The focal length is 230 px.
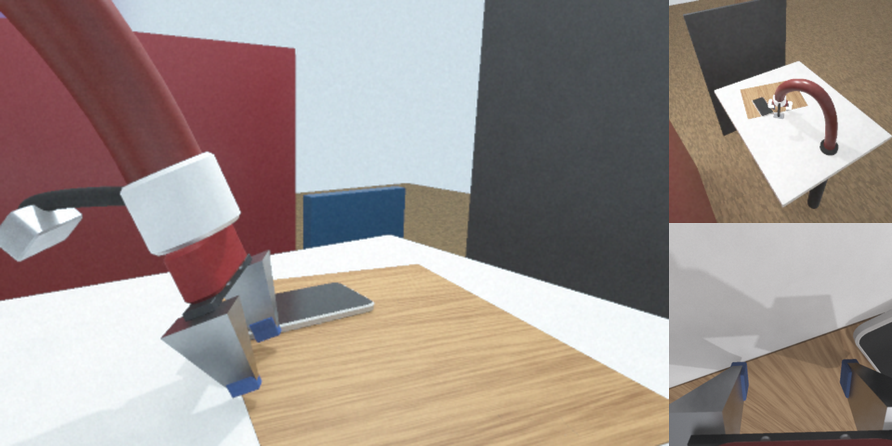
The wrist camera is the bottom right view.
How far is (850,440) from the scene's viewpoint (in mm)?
94

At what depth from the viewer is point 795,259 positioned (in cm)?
11.1

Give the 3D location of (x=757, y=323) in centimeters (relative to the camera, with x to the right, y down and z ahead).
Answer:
(-1.4, -0.7, 14.0)

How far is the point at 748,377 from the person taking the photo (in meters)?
0.18

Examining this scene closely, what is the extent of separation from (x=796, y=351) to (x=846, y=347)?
0.114ft

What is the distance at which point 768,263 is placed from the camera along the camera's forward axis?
0.366ft

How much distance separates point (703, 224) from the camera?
0.318 ft

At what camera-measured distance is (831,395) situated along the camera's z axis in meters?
0.21

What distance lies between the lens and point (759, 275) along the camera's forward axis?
116mm

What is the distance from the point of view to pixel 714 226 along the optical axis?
98 millimetres

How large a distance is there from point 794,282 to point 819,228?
0.03 meters

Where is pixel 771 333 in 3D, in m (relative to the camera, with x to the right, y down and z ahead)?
(-0.006, 0.000, 0.148)

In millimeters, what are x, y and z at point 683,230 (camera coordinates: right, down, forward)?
(-41, -44, 98)

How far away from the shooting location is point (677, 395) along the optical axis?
0.20 metres
